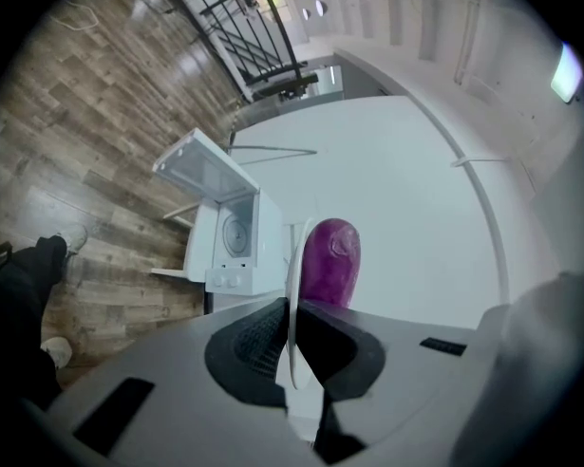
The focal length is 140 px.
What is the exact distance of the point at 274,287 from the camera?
24.88 inches

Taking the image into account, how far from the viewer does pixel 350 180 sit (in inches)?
34.65

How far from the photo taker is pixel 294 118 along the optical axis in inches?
48.78

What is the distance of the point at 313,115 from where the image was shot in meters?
1.178

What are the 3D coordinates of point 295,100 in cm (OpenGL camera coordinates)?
(14.4, 430.5, -359.6)

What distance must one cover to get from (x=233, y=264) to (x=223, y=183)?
33.3 cm

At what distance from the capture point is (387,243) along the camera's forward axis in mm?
717

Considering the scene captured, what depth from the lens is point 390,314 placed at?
612 mm

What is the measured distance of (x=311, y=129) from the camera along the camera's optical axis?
1.117 metres

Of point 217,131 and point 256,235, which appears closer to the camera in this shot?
point 256,235

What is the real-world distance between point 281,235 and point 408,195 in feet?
2.740

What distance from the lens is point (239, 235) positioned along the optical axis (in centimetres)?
75.4

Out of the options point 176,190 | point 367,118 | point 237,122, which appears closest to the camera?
point 176,190

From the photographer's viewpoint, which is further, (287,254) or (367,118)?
(367,118)

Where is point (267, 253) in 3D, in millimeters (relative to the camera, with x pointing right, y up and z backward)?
(-105, -88, -603)

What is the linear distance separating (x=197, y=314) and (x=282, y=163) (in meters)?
1.312

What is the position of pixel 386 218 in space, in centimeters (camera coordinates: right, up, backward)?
(55.6, 8.4, -75.2)

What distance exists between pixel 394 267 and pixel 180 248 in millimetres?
1311

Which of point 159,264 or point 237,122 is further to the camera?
point 237,122

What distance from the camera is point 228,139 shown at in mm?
1428

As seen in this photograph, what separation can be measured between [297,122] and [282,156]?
47.6 cm

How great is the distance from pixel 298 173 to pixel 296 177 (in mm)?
37

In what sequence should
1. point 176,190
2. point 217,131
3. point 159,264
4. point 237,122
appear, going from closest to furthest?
point 159,264
point 176,190
point 217,131
point 237,122
